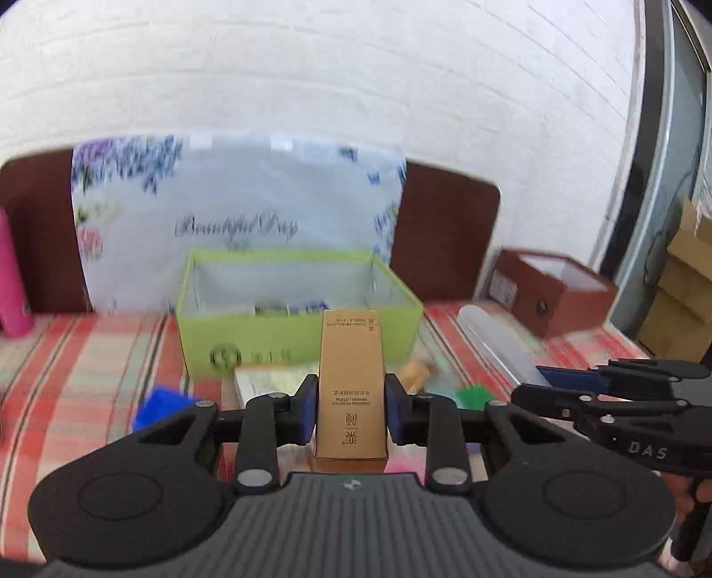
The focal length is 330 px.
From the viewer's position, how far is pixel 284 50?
342 mm

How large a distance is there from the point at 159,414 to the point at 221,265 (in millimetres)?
253

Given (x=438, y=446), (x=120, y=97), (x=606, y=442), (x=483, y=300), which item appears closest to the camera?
(x=438, y=446)

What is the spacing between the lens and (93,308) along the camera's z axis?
39.9cm

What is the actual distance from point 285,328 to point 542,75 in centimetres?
66.5

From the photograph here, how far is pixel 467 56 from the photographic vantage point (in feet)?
1.353

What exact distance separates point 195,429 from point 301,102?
0.439 m

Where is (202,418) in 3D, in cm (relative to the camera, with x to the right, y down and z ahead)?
(-4.3, 3.4, 8.4)

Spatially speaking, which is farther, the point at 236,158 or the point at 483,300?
the point at 483,300

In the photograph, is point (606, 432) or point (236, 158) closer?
point (606, 432)

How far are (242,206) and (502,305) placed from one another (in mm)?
520

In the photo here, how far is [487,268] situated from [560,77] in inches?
18.39

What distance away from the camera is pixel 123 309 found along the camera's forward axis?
16.57 inches

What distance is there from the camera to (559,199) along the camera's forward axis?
63.1 cm

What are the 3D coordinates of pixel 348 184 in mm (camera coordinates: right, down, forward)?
(-4, -166, 449)

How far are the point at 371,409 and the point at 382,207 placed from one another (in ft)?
1.321

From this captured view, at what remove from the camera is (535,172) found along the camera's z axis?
57.2cm

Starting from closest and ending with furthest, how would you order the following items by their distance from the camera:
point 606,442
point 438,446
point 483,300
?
1. point 438,446
2. point 606,442
3. point 483,300

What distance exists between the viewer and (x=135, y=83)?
0.294 metres

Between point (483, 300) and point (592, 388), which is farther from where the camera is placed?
point (483, 300)

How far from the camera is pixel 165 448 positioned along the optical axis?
0.211 feet

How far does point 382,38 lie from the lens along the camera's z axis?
368 millimetres

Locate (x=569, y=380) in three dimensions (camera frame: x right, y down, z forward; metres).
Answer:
(0.142, 0.051, 0.176)
